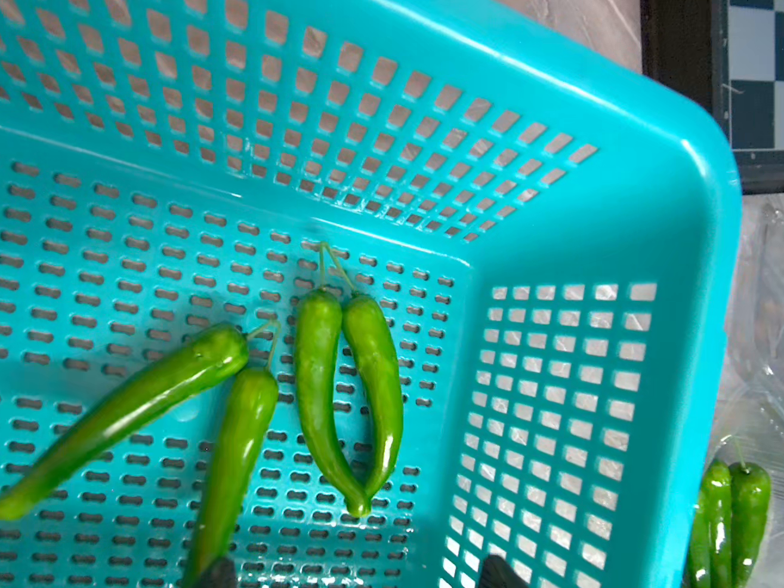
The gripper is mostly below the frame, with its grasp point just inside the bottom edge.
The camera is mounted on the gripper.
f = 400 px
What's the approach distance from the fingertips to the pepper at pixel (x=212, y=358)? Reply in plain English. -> 8.9 cm ahead.
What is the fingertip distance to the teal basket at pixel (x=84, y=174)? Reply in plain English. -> It measures 18.7 cm.
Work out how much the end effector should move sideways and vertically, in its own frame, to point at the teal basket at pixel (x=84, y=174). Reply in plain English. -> Shift 11.9 cm to the left and 7.4 cm up.
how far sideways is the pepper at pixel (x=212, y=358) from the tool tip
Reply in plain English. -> 6.4 cm to the left, more or less.
